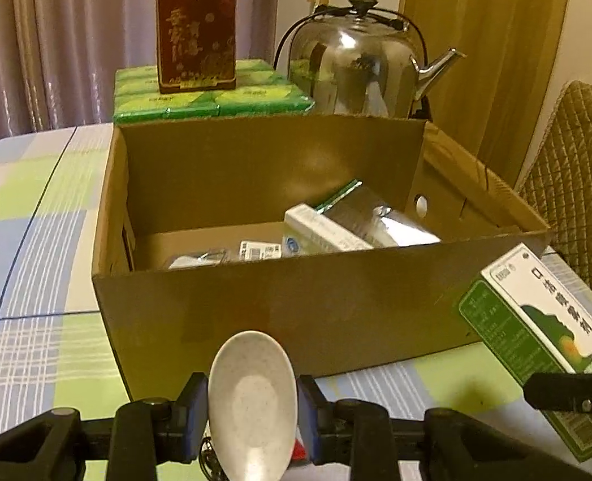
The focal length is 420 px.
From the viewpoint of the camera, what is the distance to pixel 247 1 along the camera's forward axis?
1346 millimetres

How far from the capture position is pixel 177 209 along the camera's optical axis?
1.402ft

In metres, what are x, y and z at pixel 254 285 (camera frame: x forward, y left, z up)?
(0.233, 0.023, -0.025)

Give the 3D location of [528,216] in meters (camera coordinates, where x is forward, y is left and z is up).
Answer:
(0.321, -0.199, 0.025)

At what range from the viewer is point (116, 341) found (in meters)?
0.23

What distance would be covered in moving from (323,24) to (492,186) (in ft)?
1.37

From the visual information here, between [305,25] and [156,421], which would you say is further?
[305,25]

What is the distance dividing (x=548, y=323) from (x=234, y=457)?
0.16 metres

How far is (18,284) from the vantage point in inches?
13.86

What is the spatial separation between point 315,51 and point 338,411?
618 mm

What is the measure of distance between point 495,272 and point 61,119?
1546 millimetres

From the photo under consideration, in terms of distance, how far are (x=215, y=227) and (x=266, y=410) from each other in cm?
32.8

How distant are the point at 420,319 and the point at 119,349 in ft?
0.70

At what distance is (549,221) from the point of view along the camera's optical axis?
0.92 metres

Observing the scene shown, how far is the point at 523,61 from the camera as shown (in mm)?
872

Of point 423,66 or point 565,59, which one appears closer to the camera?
point 423,66

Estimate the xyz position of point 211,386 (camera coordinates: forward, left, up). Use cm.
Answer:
(14.6, 3.1, -5.3)

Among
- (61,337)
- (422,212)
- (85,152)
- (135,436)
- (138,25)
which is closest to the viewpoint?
(135,436)

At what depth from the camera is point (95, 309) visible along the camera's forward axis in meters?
0.34

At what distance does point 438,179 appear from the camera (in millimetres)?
443

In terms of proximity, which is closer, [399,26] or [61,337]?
[61,337]

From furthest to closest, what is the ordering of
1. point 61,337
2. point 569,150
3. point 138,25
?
point 138,25 → point 569,150 → point 61,337

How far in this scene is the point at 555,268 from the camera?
482 millimetres
